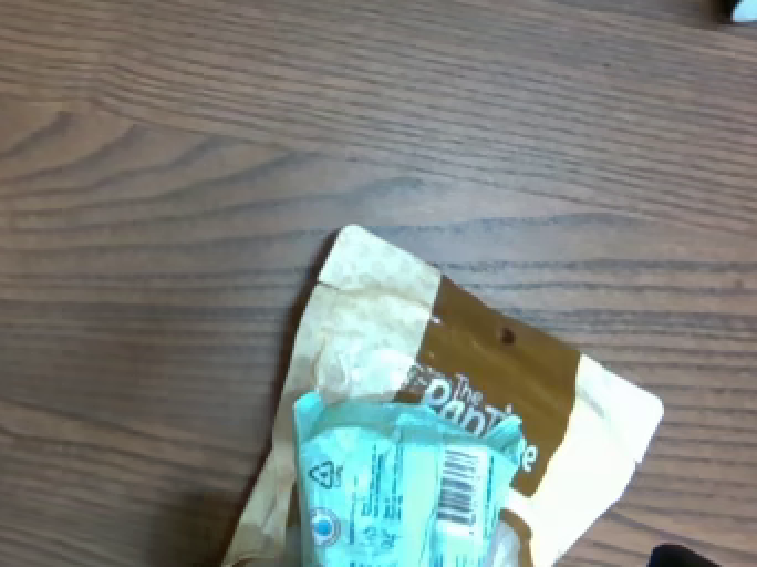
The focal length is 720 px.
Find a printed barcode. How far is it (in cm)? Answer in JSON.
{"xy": [463, 464], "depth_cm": 24.5}
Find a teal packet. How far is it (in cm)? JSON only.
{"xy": [403, 479], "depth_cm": 24.3}
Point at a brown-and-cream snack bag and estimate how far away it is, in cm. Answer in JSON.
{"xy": [399, 342], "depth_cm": 26.2}
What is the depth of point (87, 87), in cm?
29.7
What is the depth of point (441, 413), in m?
0.26
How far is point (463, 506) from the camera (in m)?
0.24
